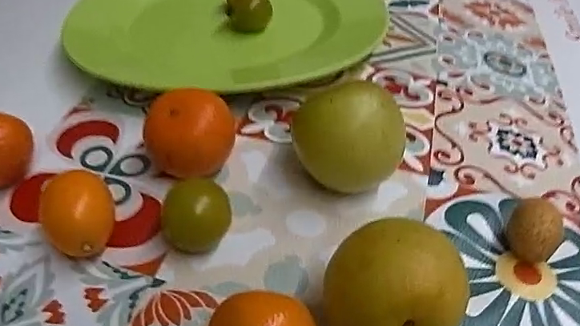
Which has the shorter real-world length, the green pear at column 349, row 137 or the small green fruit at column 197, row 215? small green fruit
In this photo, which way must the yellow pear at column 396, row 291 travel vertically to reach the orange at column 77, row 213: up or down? up
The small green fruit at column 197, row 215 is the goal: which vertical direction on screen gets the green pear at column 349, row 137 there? down
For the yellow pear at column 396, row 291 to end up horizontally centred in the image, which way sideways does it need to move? left
